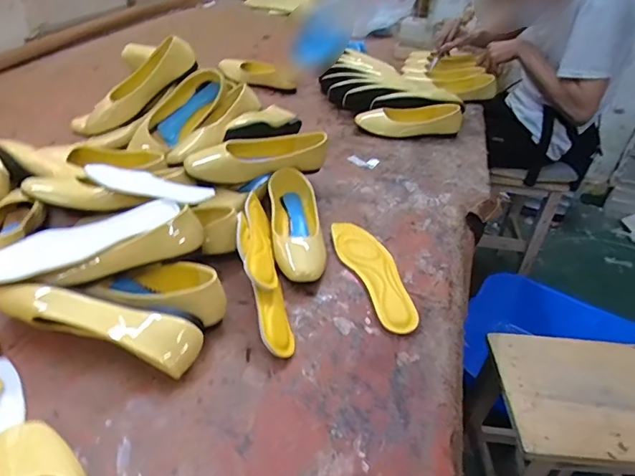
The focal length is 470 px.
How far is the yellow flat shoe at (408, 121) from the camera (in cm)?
108.5
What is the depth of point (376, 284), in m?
0.696
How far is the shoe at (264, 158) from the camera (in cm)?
80.3
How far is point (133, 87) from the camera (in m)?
0.847
